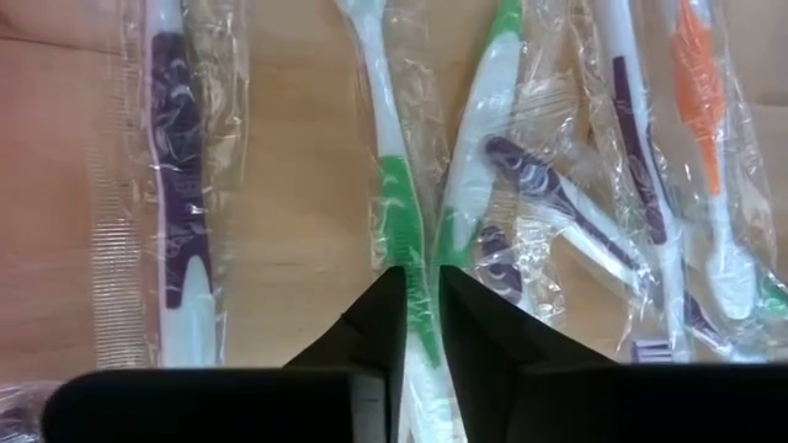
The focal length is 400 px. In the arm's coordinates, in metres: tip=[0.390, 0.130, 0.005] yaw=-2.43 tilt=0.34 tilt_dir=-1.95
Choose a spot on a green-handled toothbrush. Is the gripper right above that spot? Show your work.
Green-handled toothbrush: pixel (402, 234)
Going straight down, the gripper lands at: (412, 272)
Gap right in the picture ≈ -0.003 m
Gap up in the picture ≈ 0.012 m
Picture right, in the arm's axes = (cos(yaw), sin(yaw)) = (cos(-2.43), sin(-2.43)) = (-0.757, -0.653)
Picture up, in the arm's axes = (-sin(yaw), cos(yaw)) = (0.653, -0.757)
Move = gap right × picture right + gap up × picture up = -0.003 × (-0.757, -0.653) + 0.012 × (0.653, -0.757) = (0.010, -0.007) m
Goal = tip + move = (0.390, 0.130) + (0.010, -0.007) = (0.400, 0.123) m
Distance to move = √(0.010² + (-0.007)²) = 0.012 m
Lined up (within 0.02 m)? 0.012 < 0.02, so yes
